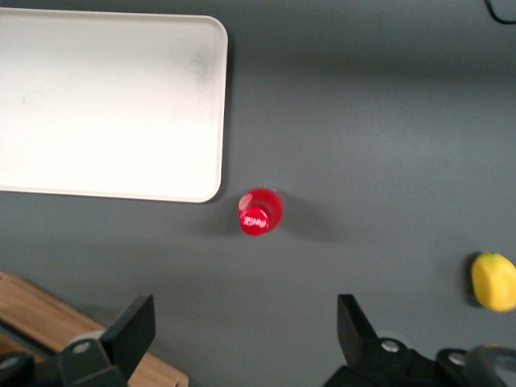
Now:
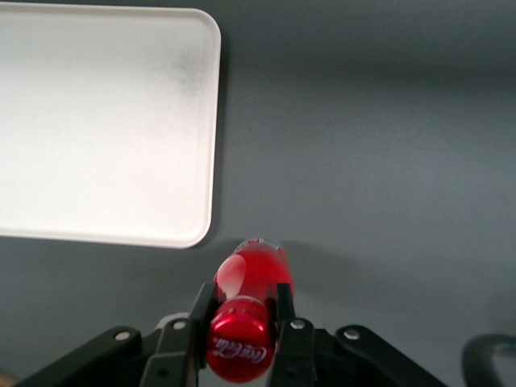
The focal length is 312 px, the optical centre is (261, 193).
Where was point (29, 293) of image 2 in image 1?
[80, 239]
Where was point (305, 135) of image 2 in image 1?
[293, 115]
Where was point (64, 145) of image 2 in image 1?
[105, 123]
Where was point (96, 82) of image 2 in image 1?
[129, 74]
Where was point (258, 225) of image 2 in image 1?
[257, 185]
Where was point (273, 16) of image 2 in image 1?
[269, 21]
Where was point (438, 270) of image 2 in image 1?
[394, 220]
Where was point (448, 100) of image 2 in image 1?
[404, 88]
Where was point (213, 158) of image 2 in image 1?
[222, 133]
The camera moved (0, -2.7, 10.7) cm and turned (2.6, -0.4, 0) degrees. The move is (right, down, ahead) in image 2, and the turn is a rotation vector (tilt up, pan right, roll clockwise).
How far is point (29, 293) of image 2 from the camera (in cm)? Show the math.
Same point in image 1: (80, 239)
Lens distortion: small
Corrected for the turn = (80, 239) rotated by (-2.6, 0.4, 0) degrees = (82, 253)
Parallax in x = 82 − 29 = 53 px
Pixels from centre = 82 − 261 = -179 px
Depth = (focal length × move right − pixels from centre × move ahead) / parallax = (312 × 0 − (-179) × 10.7) / 53 = (0 − (-1915.3)) / 53 = 1915.3 / 53 = 36.1 cm
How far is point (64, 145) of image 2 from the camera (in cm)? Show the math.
Same point in image 1: (105, 123)
Lens distortion: small
Corrected for the turn = (105, 123) rotated by (-2.6, 0.4, 0) degrees = (109, 138)
Parallax in x = 109 − 64 = 45 px
Pixels from centre = 109 − 261 = -152 px
Depth = (focal length × move right − pixels from centre × move ahead) / parallax = (312 × 0 − (-152) × 10.7) / 45 = (0 − (-1626.4)) / 45 = 1626.4 / 45 = 36.1 cm
